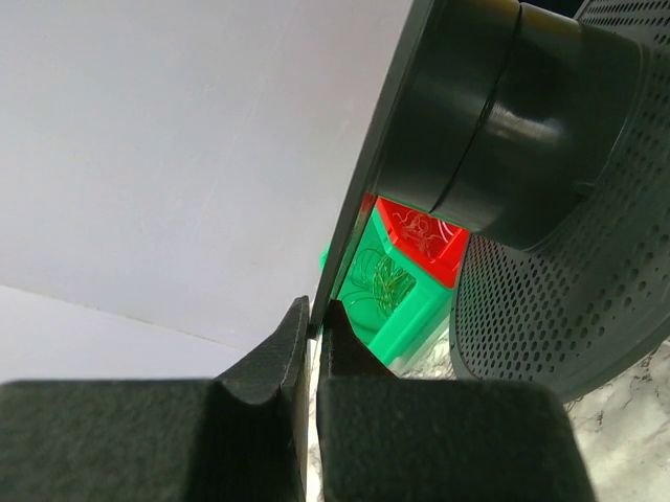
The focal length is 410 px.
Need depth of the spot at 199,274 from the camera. Approx. 72.9 centimeters
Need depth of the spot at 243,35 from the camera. Approx. 51.2 centimeters
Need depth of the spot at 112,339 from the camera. Approx. 71.7 centimeters
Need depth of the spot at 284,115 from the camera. Approx. 57.6 centimeters
